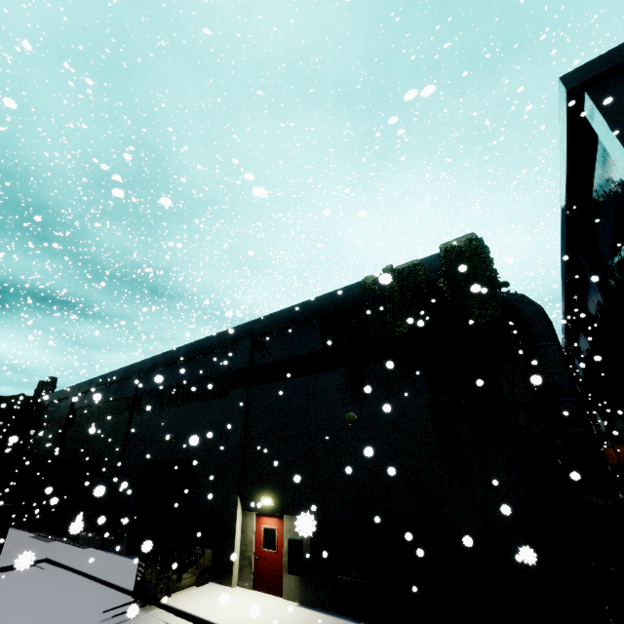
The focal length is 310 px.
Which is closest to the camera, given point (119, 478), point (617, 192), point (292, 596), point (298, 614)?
point (298, 614)

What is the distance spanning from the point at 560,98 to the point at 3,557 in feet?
108

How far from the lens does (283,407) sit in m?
13.4

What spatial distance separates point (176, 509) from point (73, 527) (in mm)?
14044

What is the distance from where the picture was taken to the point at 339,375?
1225 cm

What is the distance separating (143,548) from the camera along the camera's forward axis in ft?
17.3

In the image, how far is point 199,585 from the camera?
11.8 meters

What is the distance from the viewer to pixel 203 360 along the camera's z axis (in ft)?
59.2

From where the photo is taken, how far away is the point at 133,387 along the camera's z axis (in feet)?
70.5

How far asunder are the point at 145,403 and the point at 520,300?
843 inches

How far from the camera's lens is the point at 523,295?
1047cm

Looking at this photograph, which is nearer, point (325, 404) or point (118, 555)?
point (325, 404)

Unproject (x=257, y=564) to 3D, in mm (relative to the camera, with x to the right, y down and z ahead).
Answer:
(-2018, 9397, 11633)

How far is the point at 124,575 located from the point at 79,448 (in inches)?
561

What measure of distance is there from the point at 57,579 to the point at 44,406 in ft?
79.3

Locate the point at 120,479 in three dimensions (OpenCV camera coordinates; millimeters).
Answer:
(-11629, 10149, 18938)

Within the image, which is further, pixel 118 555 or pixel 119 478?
pixel 119 478

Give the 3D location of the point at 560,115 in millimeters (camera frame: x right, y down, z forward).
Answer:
(9233, -7310, 11609)

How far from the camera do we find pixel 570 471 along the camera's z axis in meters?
8.36

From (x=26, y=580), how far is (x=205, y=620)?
10.7 metres

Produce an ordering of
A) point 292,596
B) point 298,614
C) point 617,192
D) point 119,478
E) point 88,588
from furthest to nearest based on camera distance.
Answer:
point 119,478, point 88,588, point 617,192, point 292,596, point 298,614

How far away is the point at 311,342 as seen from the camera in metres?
13.7

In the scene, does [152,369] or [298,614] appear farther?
[152,369]
